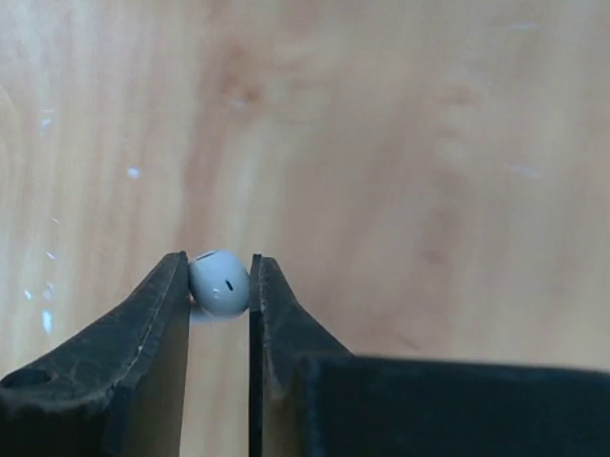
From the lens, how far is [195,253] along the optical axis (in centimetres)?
24.0

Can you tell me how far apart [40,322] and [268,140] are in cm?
12.1

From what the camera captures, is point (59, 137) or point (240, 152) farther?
point (240, 152)

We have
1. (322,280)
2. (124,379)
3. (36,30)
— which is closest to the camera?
(124,379)

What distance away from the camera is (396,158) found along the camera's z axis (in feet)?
0.85

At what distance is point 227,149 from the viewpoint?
0.783 ft

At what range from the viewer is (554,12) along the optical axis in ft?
0.89

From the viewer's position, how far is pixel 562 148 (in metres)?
0.28

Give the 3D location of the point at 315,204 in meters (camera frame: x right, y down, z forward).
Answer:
(0.004, -0.011, 0.252)

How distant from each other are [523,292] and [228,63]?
0.570ft

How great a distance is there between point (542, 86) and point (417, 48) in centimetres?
6.4

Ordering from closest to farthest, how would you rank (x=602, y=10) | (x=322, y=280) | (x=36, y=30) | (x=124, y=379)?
(x=124, y=379)
(x=36, y=30)
(x=322, y=280)
(x=602, y=10)

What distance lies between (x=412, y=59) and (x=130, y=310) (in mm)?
195

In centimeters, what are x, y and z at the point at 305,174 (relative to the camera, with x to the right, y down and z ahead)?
(-0.1, -2.3, 24.9)

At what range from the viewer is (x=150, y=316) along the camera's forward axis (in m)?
0.10

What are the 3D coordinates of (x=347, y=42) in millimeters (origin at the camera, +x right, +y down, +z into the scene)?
(18, -80, 247)

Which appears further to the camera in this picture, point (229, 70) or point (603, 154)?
point (603, 154)

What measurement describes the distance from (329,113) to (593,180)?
0.13 meters

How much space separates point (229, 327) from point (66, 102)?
0.380 feet

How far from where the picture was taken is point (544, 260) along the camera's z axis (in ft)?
0.94

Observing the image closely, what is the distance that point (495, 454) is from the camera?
0.03 metres

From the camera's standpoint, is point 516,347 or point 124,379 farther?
point 516,347

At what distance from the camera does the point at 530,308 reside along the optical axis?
0.29 meters
